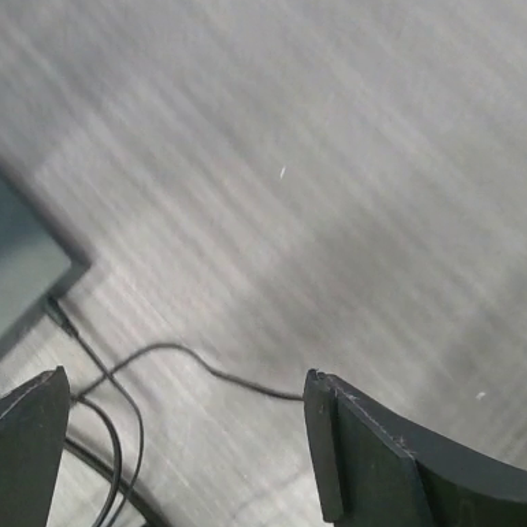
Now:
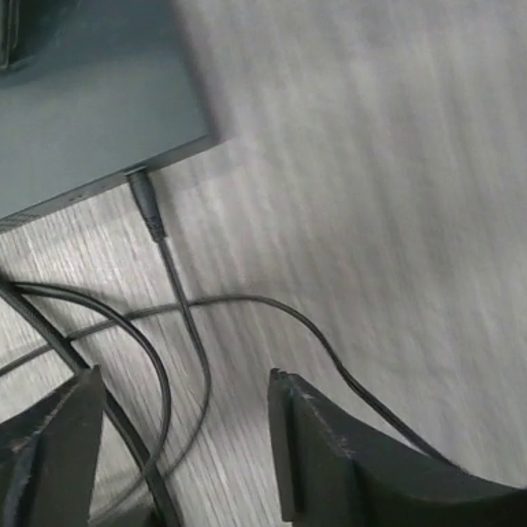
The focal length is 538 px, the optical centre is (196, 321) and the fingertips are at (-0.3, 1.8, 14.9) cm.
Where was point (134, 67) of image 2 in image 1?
[20, 245]
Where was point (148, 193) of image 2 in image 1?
[57, 310]
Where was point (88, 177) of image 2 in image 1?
[16, 315]
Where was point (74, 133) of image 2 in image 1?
[1, 294]
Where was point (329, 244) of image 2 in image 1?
[181, 295]
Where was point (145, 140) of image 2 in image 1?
[40, 281]
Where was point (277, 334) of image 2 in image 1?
[176, 366]
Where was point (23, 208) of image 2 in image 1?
out of view
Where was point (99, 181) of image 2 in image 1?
[27, 315]
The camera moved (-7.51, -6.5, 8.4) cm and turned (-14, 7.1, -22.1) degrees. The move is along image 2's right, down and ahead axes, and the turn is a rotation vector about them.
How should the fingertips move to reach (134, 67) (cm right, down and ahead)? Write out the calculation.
In image 1: (20, 245)
Lens distortion: small
Without the rotation = (20, 245) rotated by (14, -7.1, 22.1) degrees = (1, 14)
Shift in x = 1 - 134 = -133 px
Pixels from centre = 1 - 196 = -195 px
Depth = (focal length * move right - pixels from centre * move ahead) / shift = (538 * (-7.51) - (-195) * 8.4) / (-133) = (-4040.38 - (-1638)) / (-133) = -2402.38 / (-133) = 18.1 cm
Right of the camera = (x - centre x) * depth / focal length = (134 - 196) * 18.1 / 538 = -2.1 cm
Down from the camera = (y - centre y) * depth / focal length = (67 - 321) * 18.1 / 538 = -8.5 cm
From the fingertips = (right, down, depth) - fingertips = (-2.1, -8.5, 18.1) - (-0.3, 1.8, 14.9) = (-1.8, -10.3, 3.2) cm
Is that point where the fingertips would close? no
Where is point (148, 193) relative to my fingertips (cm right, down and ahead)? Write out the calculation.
In image 1: (57, 310)
Lens distortion: small
Without the rotation = (57, 310) rotated by (14, -7.1, 22.1) degrees = (18, 104)
Shift in x = 18 - 148 = -130 px
Pixels from centre = 18 - 196 = -178 px
Depth = (focal length * move right - pixels from centre * move ahead) / shift = (538 * (-7.51) - (-178) * 8.4) / (-130) = (-4040.38 - (-1495.2)) / (-130) = -2545.18 / (-130) = 19.6 cm
Right of the camera = (x - centre x) * depth / focal length = (148 - 196) * 19.6 / 538 = -1.7 cm
Down from the camera = (y - centre y) * depth / focal length = (193 - 321) * 19.6 / 538 = -4.7 cm
From the fingertips = (right, down, depth) - fingertips = (-1.7, -4.7, 19.6) - (-0.3, 1.8, 14.9) = (-1.4, -6.5, 4.7) cm
Is that point where the fingertips would close? no
